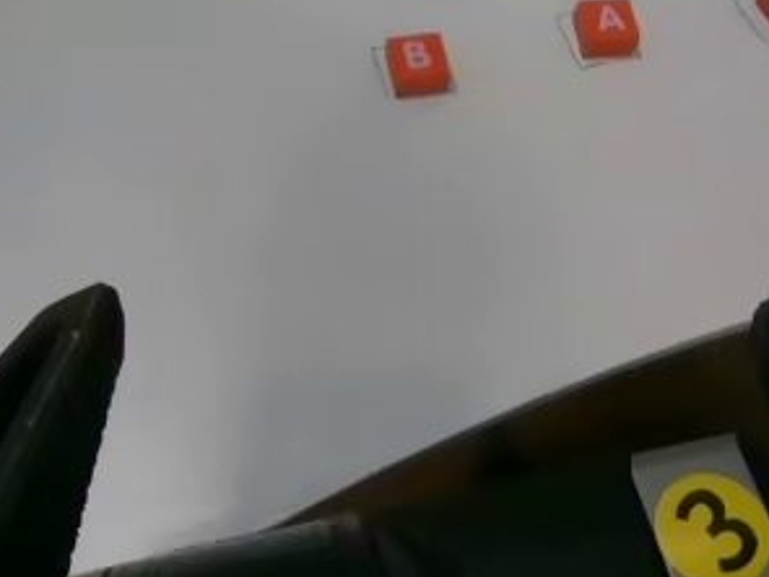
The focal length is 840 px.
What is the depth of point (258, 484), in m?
0.374
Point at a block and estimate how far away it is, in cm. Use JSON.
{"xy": [419, 63], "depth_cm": 44.8}
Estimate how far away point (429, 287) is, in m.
0.415
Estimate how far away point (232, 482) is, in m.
0.375
